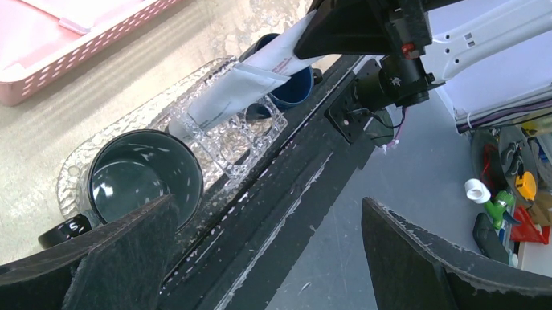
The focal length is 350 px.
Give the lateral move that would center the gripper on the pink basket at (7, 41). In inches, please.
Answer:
Roughly 9.7 in left.
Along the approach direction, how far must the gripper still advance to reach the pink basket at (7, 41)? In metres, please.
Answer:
Approximately 0.199 m.
